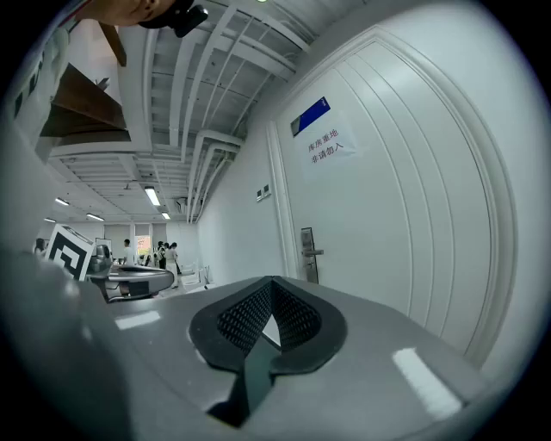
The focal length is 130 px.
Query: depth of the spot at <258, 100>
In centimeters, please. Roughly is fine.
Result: 112 cm
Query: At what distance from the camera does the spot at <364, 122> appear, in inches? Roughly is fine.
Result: 16 in
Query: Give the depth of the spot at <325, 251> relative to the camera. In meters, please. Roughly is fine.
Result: 0.60 m
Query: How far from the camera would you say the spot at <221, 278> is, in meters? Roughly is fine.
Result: 2.29 m
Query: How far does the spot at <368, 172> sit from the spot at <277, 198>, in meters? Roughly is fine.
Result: 0.55 m
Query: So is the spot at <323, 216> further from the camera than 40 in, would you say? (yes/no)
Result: No
